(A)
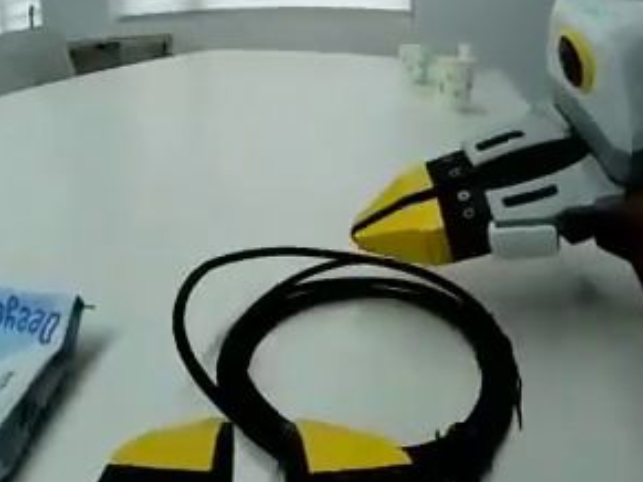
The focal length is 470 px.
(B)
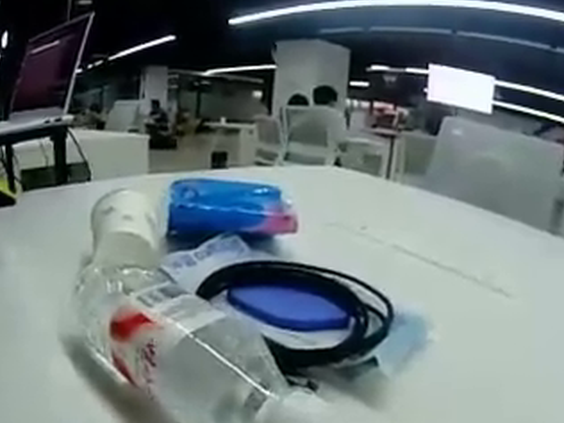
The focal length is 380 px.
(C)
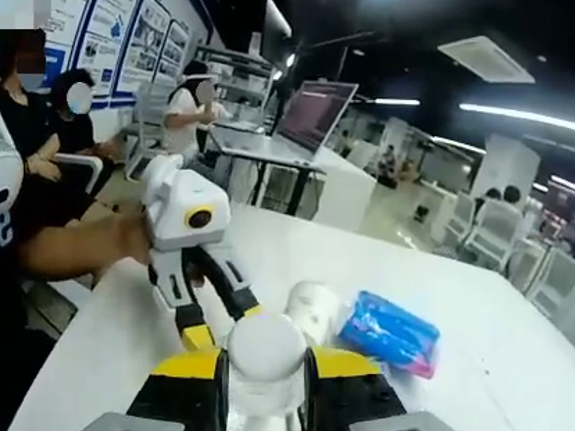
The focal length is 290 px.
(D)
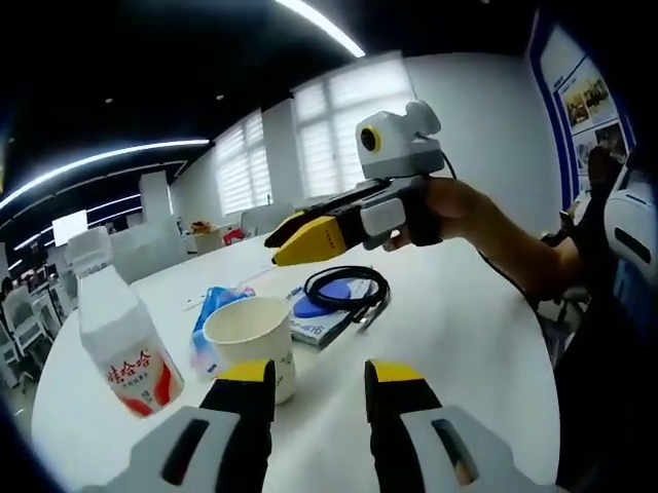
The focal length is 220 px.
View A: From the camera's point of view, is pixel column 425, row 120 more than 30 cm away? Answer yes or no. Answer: yes
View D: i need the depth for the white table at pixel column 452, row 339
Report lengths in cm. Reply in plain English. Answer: Somewhere near 20.1 cm.
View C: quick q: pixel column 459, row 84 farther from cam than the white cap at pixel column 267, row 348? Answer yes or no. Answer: yes
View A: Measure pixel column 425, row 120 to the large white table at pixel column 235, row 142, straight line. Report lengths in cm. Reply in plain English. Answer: About 26.6 cm.
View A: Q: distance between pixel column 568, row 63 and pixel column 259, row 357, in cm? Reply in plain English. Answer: Looks like 18.1 cm.
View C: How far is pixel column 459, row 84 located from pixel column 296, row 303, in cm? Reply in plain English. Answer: My estimate is 488.5 cm.
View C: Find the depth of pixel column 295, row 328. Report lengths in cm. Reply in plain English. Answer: 11.4 cm, roughly.
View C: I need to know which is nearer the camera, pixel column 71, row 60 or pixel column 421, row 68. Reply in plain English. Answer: Pixel column 71, row 60 is in front.
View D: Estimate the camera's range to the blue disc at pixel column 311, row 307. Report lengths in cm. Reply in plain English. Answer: 30.0 cm from the camera.
